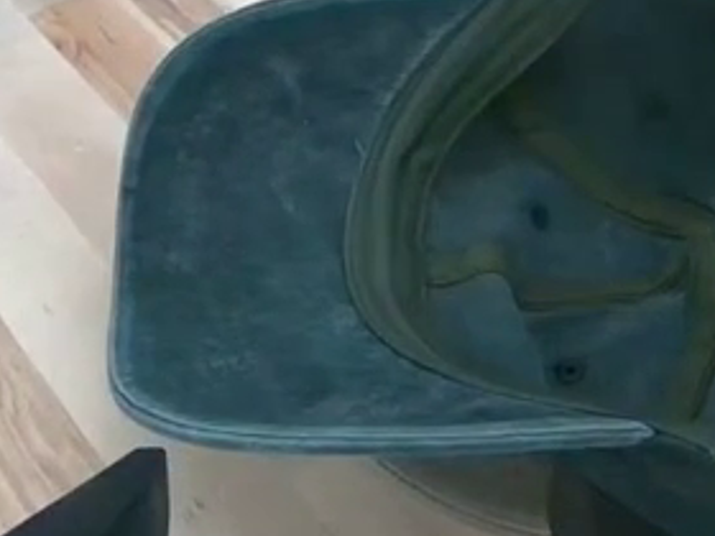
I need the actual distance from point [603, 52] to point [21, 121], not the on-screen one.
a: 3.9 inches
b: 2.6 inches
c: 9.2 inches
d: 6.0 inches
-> c
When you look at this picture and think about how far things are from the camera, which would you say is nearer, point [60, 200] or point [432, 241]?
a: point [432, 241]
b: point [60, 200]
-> a
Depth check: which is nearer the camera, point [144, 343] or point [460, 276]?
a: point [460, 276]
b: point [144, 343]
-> b
